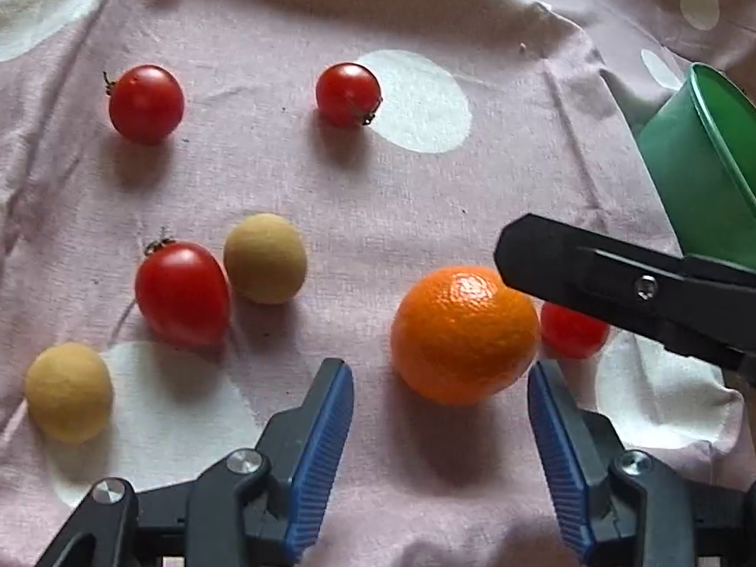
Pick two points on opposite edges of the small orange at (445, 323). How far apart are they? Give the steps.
Physical size ≈ 4.1 cm
Endpoints: (407, 292), (516, 379)
Size in the image = √((516 - 407)² + (379 - 292)²) = 139 px
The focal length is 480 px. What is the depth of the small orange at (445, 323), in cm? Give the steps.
Depth = focal length · physical size / size in the image = 480 · 4.1 / 139 = 14.2 cm
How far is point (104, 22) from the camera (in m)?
0.137
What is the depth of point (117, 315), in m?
0.120
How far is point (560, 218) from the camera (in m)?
0.230
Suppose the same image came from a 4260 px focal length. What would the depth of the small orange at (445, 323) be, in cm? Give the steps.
Depth = focal length · physical size / size in the image = 4260 · 4.1 / 139 = 125.7 cm
